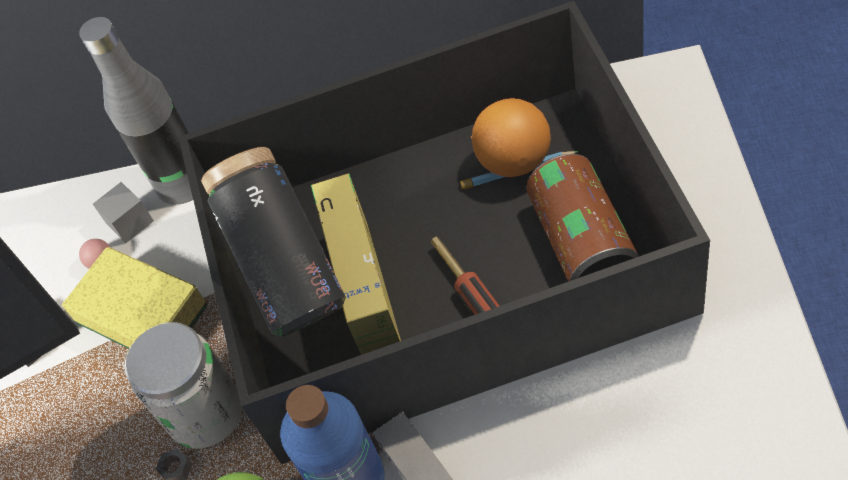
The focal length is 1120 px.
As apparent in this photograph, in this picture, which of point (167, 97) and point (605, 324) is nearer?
point (605, 324)

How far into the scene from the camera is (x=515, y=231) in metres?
1.083

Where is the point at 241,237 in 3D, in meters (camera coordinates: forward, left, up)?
(0.929, 0.151, 0.002)

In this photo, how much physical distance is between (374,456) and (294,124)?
1.118 ft

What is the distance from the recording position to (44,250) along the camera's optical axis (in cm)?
117.2

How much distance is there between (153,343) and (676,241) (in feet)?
1.506

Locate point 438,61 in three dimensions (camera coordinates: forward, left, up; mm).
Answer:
(1077, -14, 172)

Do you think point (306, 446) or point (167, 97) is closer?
point (306, 446)

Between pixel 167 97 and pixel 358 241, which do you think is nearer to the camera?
pixel 358 241

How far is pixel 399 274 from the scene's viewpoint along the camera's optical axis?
42.41 inches

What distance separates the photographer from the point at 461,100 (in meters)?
1.131

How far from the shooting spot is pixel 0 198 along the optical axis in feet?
4.011

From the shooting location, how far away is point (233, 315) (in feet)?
3.166

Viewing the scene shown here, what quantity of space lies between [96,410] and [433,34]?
71.4 cm

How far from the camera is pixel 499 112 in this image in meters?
1.060

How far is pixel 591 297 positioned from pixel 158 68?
807 millimetres

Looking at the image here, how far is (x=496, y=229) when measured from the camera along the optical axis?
1.088 metres
